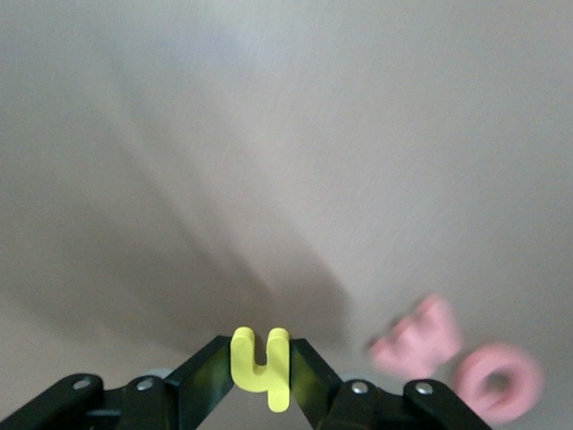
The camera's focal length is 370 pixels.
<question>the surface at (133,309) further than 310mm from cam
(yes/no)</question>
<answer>No.</answer>
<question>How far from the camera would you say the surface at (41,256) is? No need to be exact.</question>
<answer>Around 155mm.</answer>
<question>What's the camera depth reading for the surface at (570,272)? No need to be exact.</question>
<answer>Around 161mm.</answer>
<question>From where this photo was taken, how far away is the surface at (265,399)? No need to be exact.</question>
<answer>Around 166mm.</answer>
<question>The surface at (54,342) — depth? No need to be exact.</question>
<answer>Around 160mm.</answer>
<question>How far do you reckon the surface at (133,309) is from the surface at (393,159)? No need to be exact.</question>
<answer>Around 127mm.</answer>
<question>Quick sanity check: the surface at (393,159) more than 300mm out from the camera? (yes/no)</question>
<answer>No.</answer>
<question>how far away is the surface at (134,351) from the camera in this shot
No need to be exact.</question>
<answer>Around 162mm.</answer>
